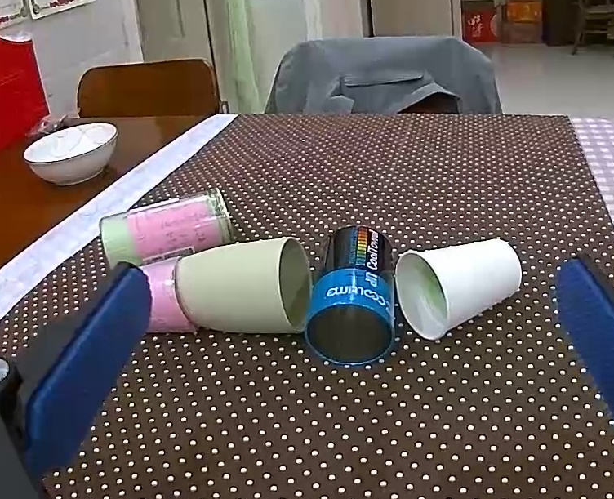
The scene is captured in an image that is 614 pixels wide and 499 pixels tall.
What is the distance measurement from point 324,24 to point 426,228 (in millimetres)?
2242

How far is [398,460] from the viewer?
0.304 metres

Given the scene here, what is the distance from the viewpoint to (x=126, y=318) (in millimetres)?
111

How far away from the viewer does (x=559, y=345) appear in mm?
353

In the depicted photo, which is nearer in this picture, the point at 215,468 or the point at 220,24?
the point at 215,468

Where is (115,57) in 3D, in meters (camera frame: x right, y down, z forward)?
(-0.665, -0.612, 1.535)

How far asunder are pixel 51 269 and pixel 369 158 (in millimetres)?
444

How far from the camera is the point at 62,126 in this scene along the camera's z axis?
3.306 ft

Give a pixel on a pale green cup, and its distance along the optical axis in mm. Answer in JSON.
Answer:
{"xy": [242, 284], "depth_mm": 383}

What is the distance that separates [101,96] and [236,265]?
3.237 ft

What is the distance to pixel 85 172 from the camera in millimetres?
727

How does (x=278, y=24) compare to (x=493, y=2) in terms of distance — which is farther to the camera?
(x=493, y=2)

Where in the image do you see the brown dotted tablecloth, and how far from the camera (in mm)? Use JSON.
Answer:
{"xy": [353, 474], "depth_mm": 299}

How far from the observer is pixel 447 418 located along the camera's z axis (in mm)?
324

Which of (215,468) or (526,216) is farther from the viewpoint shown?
(526,216)

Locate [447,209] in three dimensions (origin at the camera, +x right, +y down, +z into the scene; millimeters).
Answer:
(156, -42, 550)

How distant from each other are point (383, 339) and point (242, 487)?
0.483 ft

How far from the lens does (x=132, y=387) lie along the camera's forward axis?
378mm

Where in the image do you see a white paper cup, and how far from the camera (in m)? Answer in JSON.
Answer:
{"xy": [463, 284], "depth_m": 0.361}

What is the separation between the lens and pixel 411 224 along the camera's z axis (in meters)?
0.537

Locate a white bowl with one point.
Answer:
(71, 152)
